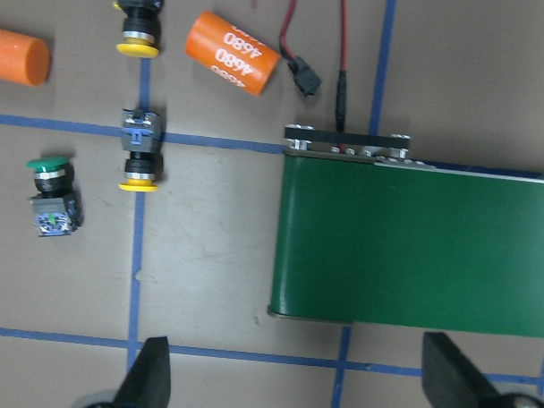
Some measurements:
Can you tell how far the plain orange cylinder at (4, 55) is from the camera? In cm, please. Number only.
37.4
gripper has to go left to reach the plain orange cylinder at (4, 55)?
yes
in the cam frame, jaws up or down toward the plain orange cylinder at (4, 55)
up
